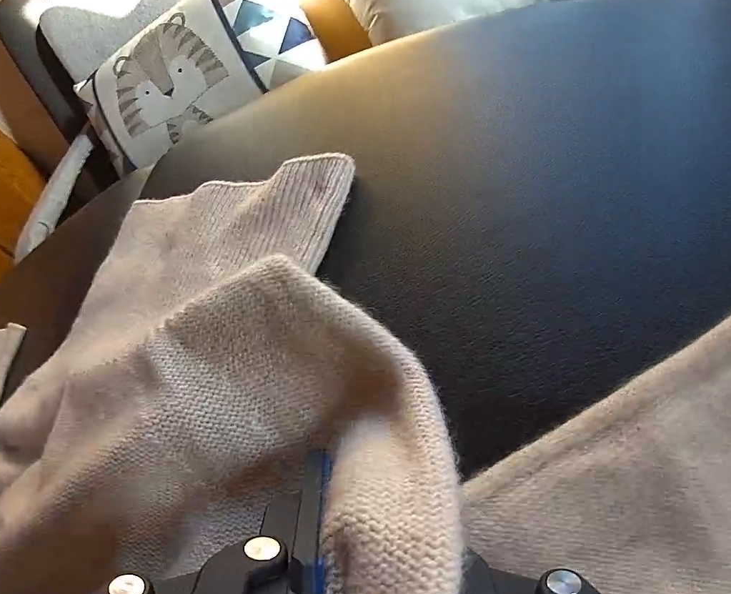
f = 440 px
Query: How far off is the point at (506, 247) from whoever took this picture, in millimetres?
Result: 185 millimetres.
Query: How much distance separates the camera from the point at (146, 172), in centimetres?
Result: 41.9 centimetres.
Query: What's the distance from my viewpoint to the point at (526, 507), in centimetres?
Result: 12.3 centimetres.
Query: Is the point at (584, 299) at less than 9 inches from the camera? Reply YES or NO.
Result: YES.
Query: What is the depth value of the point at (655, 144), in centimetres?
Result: 18.1 centimetres.
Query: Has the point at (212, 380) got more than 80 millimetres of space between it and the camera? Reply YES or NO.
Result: YES.
